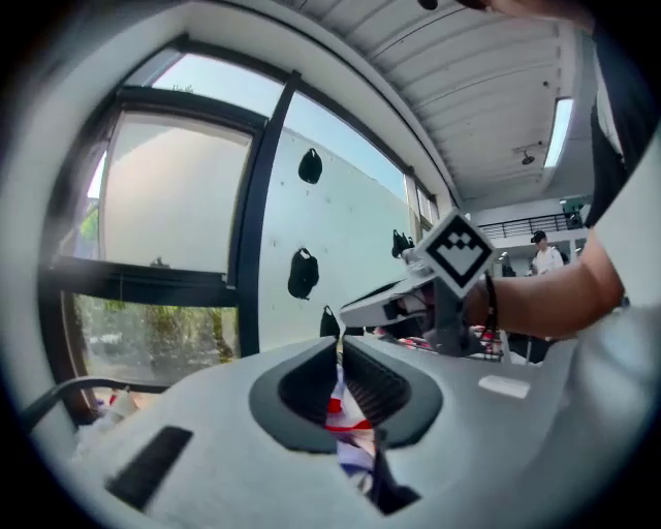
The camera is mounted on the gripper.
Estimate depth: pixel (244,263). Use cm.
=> 54.4 centimeters
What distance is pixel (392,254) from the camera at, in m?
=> 1.408 meters
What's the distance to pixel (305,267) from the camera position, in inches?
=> 32.4 inches
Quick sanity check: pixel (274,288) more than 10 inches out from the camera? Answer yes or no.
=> Yes
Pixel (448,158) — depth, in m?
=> 1.859 meters
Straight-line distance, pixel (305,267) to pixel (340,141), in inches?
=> 42.0 inches
